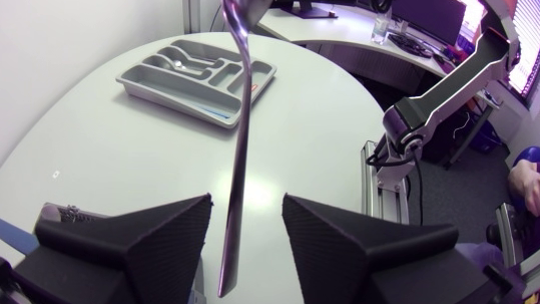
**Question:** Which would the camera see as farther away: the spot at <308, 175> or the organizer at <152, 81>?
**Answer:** The organizer at <152, 81> is further away.

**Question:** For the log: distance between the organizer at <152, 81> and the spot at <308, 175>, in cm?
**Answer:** It comes to 47.3 cm.

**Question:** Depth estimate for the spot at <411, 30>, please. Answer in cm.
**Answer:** The depth is 156.8 cm.

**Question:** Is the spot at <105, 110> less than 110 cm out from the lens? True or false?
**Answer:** true

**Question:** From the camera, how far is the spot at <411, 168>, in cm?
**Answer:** It's roughly 35.1 cm from the lens.

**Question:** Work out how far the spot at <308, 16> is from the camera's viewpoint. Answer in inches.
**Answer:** Around 44.9 in.

